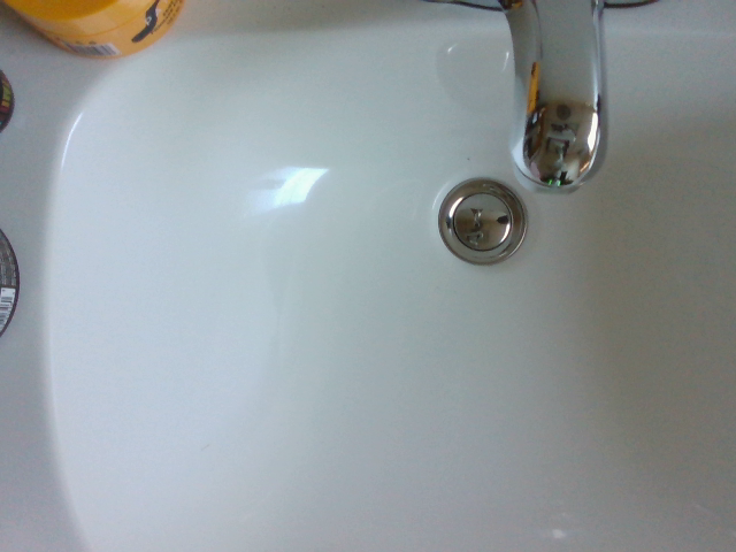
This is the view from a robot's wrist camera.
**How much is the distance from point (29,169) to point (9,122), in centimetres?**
2.1 cm

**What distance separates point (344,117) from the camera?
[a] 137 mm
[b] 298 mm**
b

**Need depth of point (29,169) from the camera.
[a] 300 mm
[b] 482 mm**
a

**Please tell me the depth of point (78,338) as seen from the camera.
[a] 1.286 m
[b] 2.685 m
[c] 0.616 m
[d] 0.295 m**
d

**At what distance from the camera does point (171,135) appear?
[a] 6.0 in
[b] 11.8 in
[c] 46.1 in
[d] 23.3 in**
b

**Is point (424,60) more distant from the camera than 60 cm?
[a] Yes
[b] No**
b

